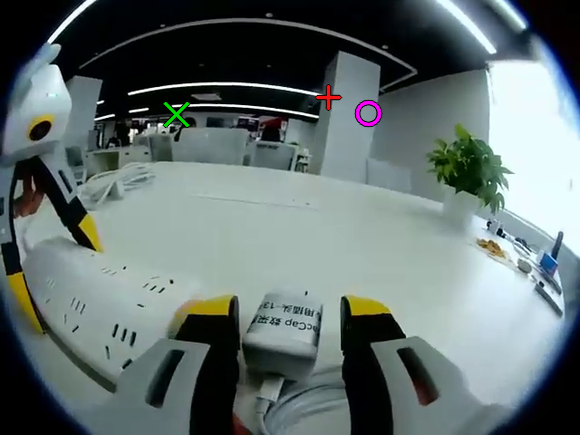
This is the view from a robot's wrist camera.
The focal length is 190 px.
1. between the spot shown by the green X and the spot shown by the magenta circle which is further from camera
The spot shown by the green X
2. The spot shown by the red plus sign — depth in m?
2.48 metres
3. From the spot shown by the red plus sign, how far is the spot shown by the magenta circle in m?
0.65 metres
